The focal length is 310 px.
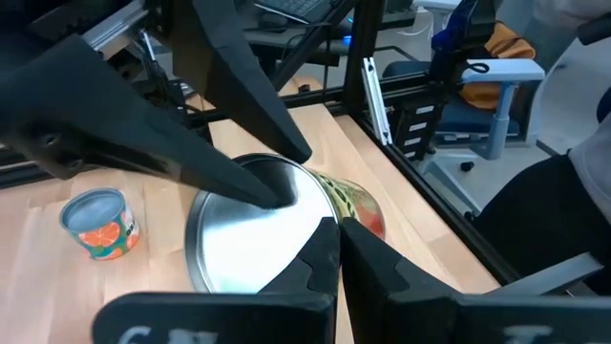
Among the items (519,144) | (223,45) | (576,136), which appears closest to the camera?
(223,45)

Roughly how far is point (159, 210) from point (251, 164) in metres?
0.347

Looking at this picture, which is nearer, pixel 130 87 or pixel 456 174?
pixel 130 87

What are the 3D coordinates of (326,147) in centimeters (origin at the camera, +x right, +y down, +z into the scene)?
(2.8, -4.0, 45.8)

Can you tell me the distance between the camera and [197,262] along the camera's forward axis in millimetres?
125

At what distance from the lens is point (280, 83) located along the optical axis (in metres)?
0.520

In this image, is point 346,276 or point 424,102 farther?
point 424,102

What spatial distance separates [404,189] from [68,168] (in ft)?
1.434

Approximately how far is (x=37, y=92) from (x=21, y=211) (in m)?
0.457

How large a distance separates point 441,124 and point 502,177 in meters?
0.868

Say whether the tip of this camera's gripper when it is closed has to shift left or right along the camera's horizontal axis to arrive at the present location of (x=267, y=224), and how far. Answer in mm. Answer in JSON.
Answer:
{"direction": "left", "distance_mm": 26}

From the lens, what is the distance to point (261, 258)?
119mm

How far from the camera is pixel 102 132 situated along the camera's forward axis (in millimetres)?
83

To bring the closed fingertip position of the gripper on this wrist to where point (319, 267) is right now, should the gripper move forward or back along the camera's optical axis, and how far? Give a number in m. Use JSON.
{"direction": "back", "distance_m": 0.041}

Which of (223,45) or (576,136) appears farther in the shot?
(576,136)

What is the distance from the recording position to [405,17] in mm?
3158

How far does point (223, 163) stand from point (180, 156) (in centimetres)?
1.4

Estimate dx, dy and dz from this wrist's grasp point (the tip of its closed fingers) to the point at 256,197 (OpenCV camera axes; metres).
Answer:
(-0.029, -0.011, 0.002)

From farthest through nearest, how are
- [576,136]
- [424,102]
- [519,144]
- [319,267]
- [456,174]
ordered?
[576,136]
[456,174]
[519,144]
[424,102]
[319,267]

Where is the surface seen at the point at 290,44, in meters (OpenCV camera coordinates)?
(-0.038, -0.283, 0.669)

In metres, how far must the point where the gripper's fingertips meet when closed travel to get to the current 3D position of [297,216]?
0.016

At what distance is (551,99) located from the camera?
89.47 inches

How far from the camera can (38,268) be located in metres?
0.347

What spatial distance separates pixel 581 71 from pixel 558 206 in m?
2.780

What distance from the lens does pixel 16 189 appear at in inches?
16.82

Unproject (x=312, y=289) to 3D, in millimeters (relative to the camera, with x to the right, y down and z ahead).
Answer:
(1, 22, 60)

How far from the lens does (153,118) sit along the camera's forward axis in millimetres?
93
